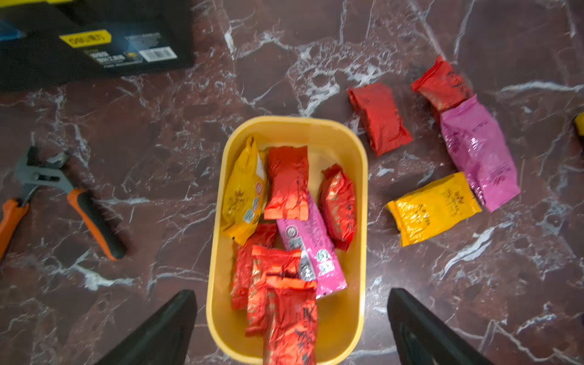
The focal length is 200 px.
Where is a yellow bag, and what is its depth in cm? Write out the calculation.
Location: (432, 207)
Endpoints: (397, 226), (471, 191)
Apparent size = sqrt((471 - 397)^2 + (226 - 191)^2) = 82 px
Physical size ≈ 10.9 cm
Depth = focal length * physical size / apparent size = 200 * 10.9 / 82 = 26.6 cm
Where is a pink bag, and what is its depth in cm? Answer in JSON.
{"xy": [477, 151], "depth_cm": 26.1}
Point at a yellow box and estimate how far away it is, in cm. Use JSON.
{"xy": [350, 315], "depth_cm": 22.7}
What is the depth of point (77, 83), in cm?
31.4
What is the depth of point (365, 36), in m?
0.321
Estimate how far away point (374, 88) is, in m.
0.292
